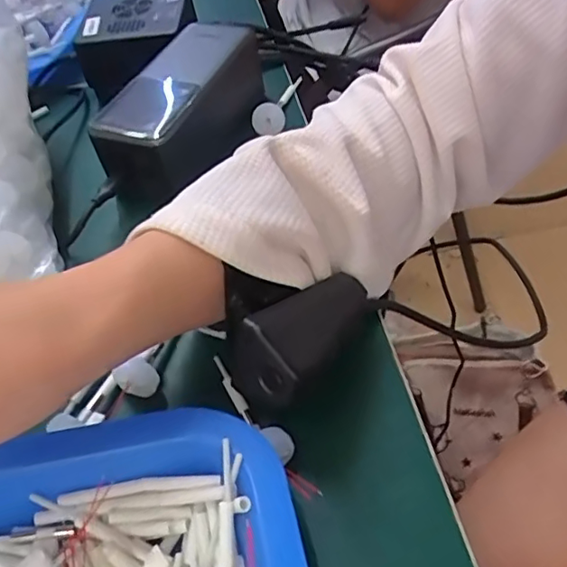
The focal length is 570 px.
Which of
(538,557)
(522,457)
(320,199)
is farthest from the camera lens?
(522,457)

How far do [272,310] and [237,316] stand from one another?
15 mm

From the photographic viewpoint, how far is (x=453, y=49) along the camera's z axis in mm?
267

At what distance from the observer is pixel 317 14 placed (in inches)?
37.69

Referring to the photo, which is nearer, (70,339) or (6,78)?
(70,339)

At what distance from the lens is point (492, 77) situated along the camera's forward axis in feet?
0.850

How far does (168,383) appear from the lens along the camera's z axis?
268 millimetres

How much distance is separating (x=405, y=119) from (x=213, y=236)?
12.4 centimetres

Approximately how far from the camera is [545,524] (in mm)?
391

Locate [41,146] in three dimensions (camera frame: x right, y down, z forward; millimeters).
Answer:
(-142, -80, 332)

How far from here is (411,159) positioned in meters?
0.279

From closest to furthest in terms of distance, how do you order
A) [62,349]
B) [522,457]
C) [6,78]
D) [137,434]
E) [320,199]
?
[62,349] → [137,434] → [320,199] → [6,78] → [522,457]

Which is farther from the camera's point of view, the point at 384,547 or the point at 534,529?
the point at 534,529

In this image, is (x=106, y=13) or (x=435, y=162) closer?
(x=435, y=162)

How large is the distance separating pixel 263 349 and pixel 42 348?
0.243 feet

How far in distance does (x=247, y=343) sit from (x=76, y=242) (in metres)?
0.165

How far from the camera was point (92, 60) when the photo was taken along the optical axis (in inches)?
15.71

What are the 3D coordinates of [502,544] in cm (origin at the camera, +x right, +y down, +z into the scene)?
(15.1, 18.1, 39.1)

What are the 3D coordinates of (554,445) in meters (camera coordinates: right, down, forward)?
(0.201, 0.120, 0.419)

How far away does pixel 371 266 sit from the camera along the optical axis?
26.6 centimetres

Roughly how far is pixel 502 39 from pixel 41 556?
27.9 centimetres

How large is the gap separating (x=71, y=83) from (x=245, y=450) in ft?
1.183

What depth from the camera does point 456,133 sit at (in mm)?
272
